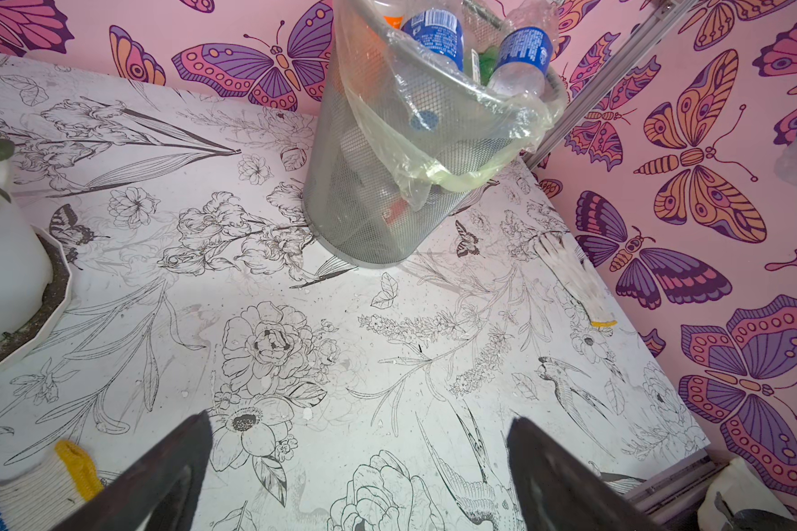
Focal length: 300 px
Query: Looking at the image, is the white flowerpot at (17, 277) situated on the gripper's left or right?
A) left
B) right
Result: A) left
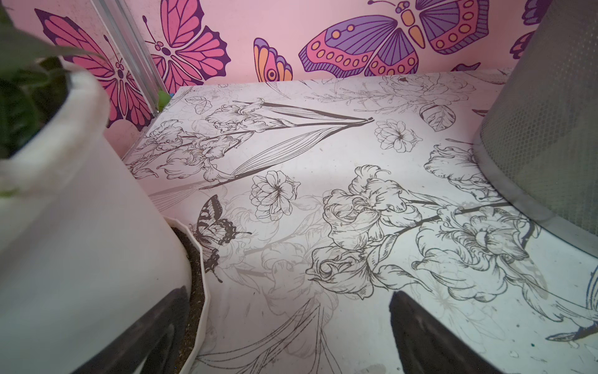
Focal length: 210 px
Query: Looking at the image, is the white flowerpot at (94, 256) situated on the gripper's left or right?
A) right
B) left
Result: B) left
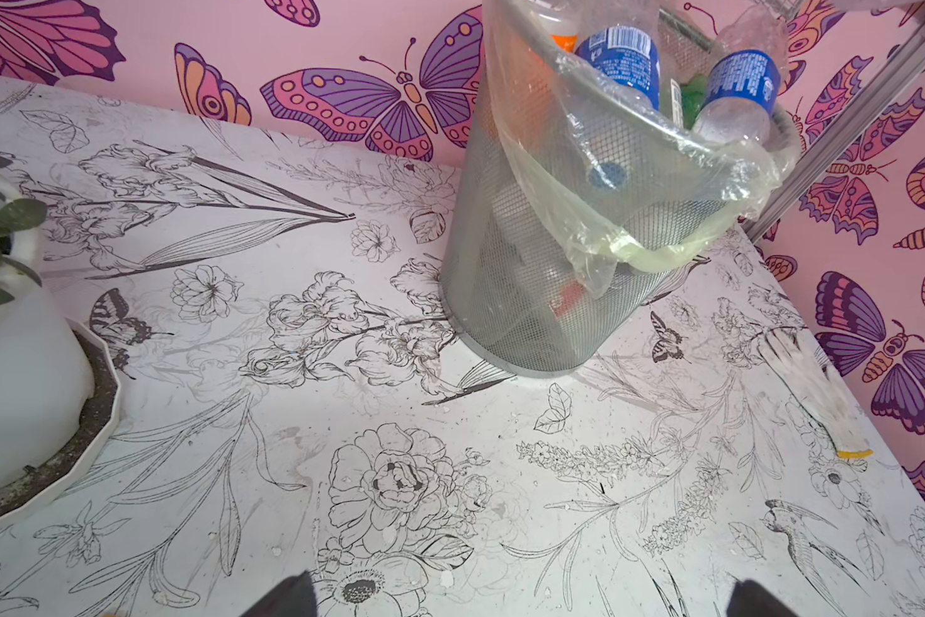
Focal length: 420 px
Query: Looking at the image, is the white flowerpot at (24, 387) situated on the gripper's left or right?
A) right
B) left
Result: B) left
